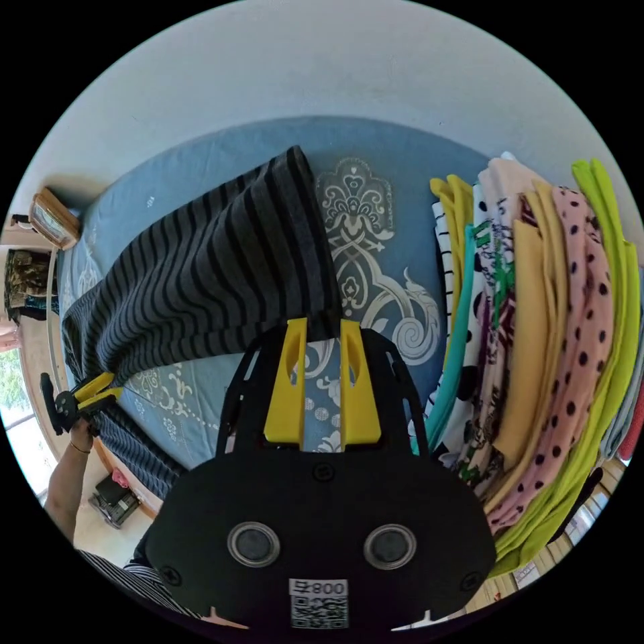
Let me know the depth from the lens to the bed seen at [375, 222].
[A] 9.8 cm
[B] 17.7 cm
B

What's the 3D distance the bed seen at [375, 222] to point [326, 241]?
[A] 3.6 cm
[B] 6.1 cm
B

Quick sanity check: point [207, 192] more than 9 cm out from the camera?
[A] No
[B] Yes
B

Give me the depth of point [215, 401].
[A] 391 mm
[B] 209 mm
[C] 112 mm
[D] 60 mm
B

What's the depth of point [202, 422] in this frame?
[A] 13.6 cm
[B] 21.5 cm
B

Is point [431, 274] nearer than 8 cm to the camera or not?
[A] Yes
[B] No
B

